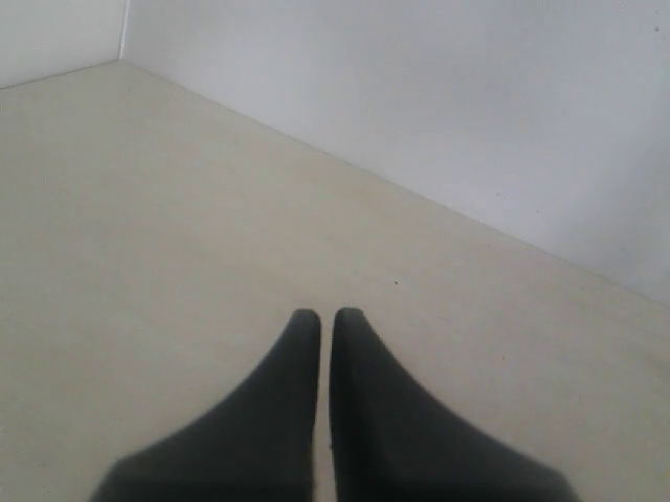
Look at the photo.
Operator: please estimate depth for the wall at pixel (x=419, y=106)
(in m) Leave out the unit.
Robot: 0.59
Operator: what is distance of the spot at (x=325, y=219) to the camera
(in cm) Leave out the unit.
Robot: 52
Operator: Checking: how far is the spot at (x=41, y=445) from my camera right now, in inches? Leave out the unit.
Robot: 10
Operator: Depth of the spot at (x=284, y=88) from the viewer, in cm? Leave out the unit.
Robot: 63
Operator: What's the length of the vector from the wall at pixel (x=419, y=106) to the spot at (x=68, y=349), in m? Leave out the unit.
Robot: 0.44
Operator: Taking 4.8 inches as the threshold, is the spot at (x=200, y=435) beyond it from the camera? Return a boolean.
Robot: false
